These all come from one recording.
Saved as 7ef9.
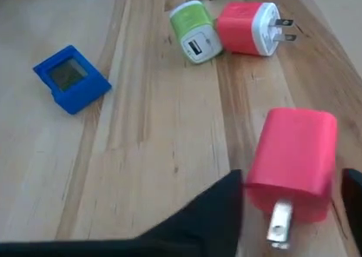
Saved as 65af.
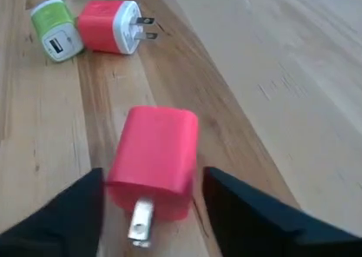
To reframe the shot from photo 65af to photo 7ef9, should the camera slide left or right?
Left.
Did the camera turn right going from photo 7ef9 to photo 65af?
Yes.
